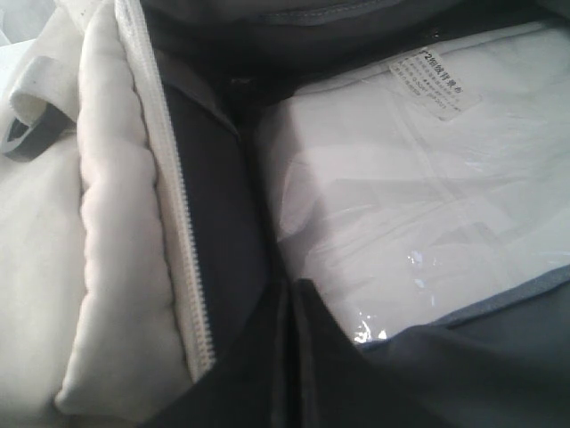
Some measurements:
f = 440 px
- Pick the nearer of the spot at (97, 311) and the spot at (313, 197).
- the spot at (97, 311)
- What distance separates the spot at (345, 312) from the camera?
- about 183mm
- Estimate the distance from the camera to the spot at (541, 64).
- about 253mm
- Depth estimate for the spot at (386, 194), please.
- about 212mm
